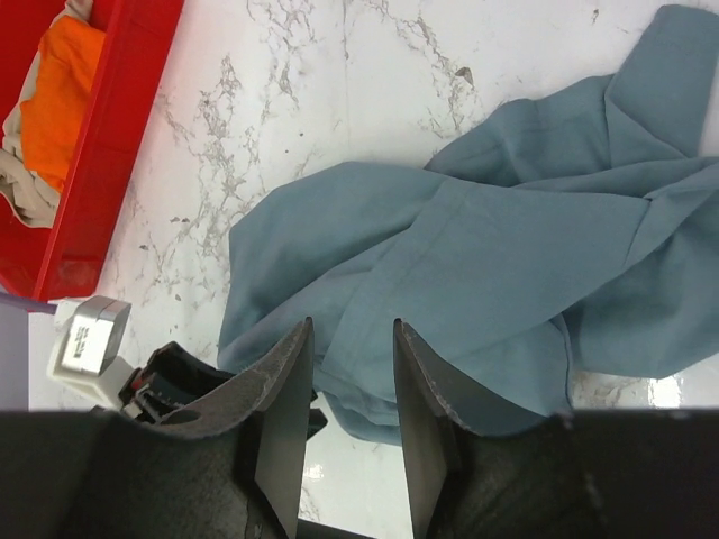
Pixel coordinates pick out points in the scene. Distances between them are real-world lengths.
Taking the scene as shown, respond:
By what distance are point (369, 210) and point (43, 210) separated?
0.532 m

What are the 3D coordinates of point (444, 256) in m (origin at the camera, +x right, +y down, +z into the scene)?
(0.057, -0.009, 0.289)

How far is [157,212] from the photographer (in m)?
0.530

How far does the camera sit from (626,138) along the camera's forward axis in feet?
0.913

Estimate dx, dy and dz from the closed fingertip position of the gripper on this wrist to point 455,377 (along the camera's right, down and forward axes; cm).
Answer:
(2.3, 0.3, -5.4)

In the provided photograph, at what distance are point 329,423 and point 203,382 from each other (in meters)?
0.131

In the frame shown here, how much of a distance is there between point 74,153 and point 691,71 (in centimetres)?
56.6

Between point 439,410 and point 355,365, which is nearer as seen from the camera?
point 439,410

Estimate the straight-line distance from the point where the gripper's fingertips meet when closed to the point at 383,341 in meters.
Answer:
0.162

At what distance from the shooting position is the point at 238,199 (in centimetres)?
46.6

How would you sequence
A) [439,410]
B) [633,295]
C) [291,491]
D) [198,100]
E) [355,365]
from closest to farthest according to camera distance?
[439,410] < [291,491] < [633,295] < [355,365] < [198,100]

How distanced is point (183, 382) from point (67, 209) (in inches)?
12.01

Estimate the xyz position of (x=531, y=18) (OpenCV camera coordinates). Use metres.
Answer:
(0.131, -0.190, 0.327)

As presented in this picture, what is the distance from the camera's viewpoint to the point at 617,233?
25.1 centimetres

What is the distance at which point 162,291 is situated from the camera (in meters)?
0.522

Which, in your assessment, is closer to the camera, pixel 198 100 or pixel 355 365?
pixel 355 365

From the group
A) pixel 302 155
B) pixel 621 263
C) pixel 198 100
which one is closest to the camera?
pixel 621 263

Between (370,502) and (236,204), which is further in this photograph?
(236,204)

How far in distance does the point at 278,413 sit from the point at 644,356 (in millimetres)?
264

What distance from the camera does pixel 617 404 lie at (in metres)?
0.293

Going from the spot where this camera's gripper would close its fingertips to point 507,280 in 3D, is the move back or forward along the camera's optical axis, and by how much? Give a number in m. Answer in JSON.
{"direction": "forward", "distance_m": 0.118}

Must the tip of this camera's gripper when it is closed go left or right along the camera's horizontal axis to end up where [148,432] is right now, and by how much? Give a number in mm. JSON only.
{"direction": "left", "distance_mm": 18}

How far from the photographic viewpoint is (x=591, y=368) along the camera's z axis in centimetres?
28.6

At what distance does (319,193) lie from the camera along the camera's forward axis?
37.2 centimetres

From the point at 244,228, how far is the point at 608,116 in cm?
30.4

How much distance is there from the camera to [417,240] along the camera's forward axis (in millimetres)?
302

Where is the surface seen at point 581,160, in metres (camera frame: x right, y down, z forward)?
(0.157, -0.078, 0.306)
